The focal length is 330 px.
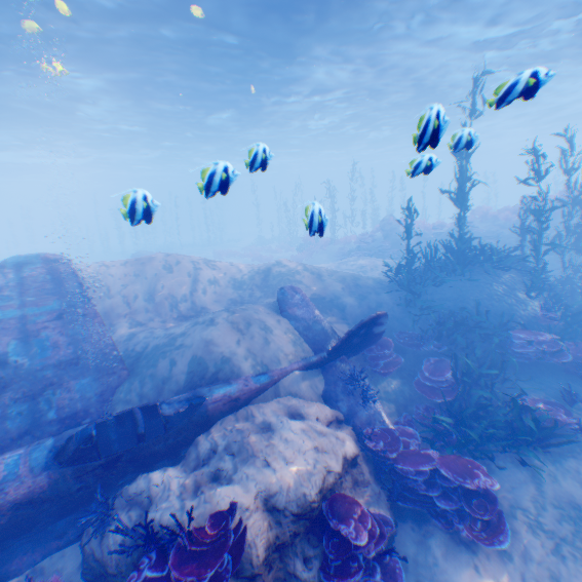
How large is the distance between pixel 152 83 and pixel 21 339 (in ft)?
59.6

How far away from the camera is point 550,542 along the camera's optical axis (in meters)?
6.00

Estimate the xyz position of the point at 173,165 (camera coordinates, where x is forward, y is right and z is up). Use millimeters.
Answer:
(55021, -19489, 21067)

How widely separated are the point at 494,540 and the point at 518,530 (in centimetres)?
114

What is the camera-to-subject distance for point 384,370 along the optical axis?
30.2 feet

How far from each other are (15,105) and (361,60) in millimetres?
23032

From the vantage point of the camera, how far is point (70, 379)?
813 cm

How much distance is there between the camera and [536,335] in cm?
929

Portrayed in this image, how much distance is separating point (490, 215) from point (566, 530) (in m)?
21.5

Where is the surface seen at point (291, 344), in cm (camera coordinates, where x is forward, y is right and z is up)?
(856, 2, -136)

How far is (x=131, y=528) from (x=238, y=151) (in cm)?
4666

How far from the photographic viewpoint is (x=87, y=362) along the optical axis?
8.46 meters

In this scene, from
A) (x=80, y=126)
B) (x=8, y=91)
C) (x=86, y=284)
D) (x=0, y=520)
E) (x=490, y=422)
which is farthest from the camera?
(x=80, y=126)

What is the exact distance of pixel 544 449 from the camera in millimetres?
7369

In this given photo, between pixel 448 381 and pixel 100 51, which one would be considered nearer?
pixel 448 381

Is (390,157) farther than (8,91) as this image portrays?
Yes

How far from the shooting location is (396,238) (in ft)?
73.6

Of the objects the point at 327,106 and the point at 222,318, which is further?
the point at 327,106

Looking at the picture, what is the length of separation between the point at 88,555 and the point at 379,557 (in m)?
4.66

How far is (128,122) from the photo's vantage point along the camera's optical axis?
2810 centimetres

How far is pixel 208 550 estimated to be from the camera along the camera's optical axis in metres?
4.42

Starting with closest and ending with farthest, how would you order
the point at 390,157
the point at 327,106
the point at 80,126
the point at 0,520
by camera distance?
1. the point at 0,520
2. the point at 327,106
3. the point at 80,126
4. the point at 390,157

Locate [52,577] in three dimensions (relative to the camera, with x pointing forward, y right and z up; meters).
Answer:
(5.42, -3.64, -4.38)
